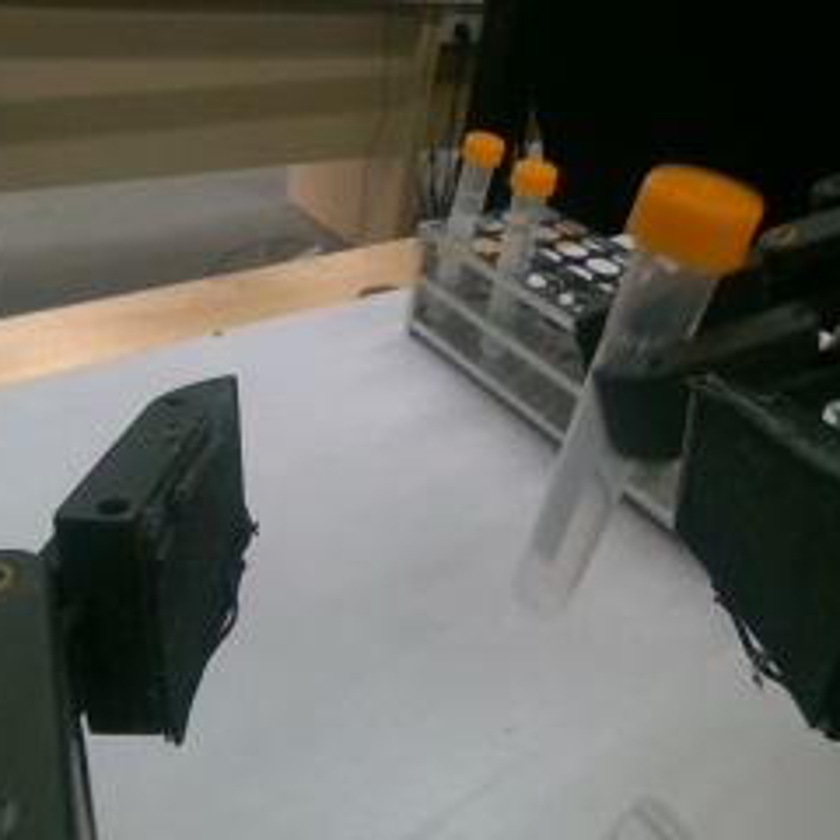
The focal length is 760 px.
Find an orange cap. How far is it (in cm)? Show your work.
Location: (698, 211)
Edge pixels: (641, 193), (751, 240)
Size in pixels = √((751 - 641)² + (240 - 193)²) = 120 px
True size ≈ 2.0 cm
Depth = focal length × true size / size in pixels = 760 × 2.0 / 120 = 12.7 cm
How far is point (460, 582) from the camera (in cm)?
32.0
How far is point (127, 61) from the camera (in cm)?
142.3
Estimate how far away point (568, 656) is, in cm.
29.7
